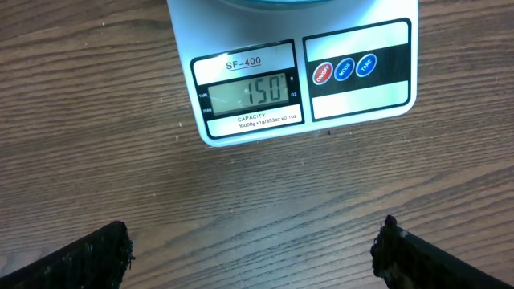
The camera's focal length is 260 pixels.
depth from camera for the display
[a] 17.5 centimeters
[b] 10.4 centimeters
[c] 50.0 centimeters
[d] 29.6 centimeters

a

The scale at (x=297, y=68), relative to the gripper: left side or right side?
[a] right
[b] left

a

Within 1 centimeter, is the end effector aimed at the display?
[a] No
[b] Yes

a

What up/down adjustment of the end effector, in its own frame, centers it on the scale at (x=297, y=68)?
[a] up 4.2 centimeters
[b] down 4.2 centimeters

a

